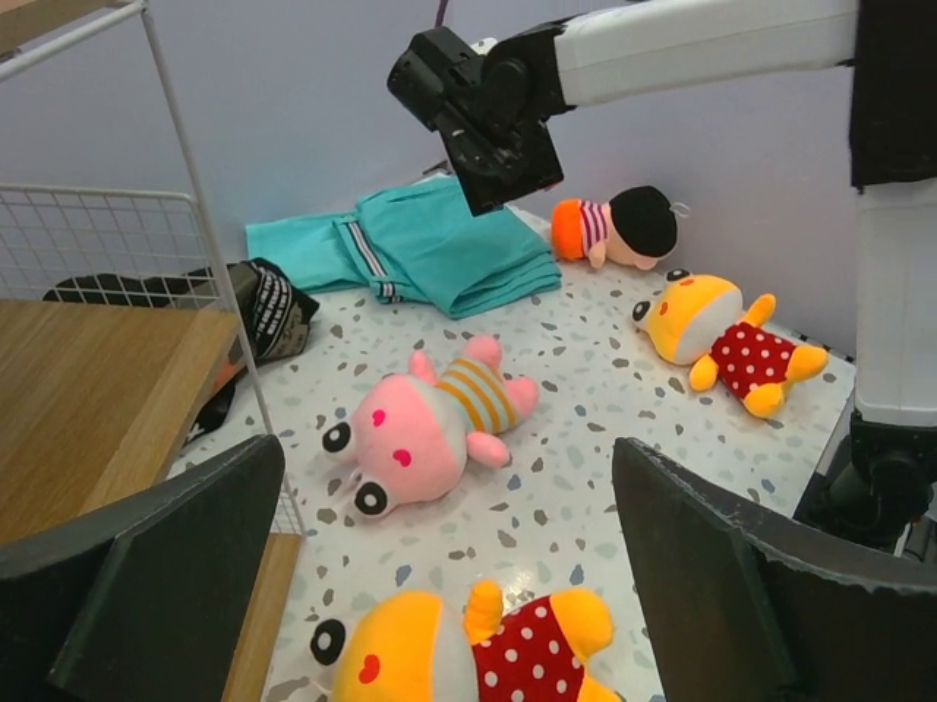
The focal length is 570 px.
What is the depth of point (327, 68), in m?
0.765
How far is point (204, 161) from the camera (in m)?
0.695
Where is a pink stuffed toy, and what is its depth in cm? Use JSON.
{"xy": [417, 427], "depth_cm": 47.8}
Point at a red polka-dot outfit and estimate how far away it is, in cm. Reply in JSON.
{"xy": [529, 661], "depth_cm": 36.5}
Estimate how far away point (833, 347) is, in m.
0.755
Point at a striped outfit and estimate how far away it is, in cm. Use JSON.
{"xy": [476, 388], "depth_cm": 53.9}
